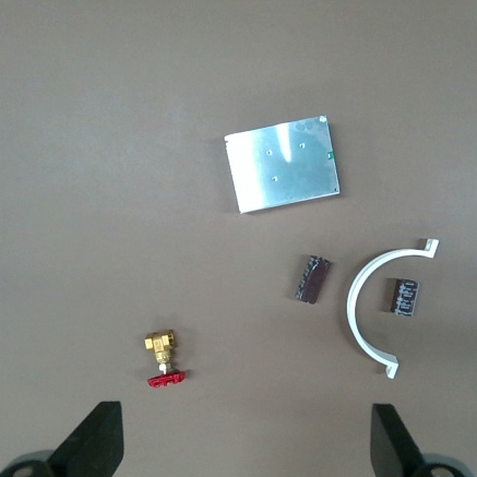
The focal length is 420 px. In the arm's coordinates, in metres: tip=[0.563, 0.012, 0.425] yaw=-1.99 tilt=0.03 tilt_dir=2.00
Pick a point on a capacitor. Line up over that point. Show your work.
Capacitor: pixel (404, 297)
Where the gripper would land: (271, 278)
Error right in the image ≈ 0.178 m
Error up in the image ≈ -0.024 m
Image right, in the arm's axes = (cos(yaw), sin(yaw)) = (cos(-1.99), sin(-1.99)) = (-0.407, -0.913)
Image up, in the arm's axes = (-sin(yaw), cos(yaw)) = (0.913, -0.407)
Move = error right × image right + error up × image up = 0.178 × (-0.407, -0.913) + (-0.024) × (0.913, -0.407) = (-0.094, -0.153) m
Goal = tip + move = (0.563, 0.012) + (-0.094, -0.153) = (0.469, -0.141) m
Distance to move = √((-0.094)² + (-0.153)²) = 0.180 m
Lined up already (within 0.02 m)? 0.180 ≥ 0.02, so no
